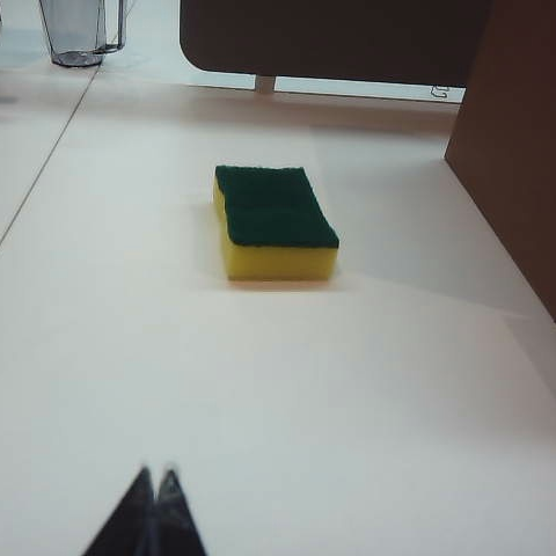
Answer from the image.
Is 100 mm more than the distance from the fingertips to the sponge?
Options: No | Yes
No
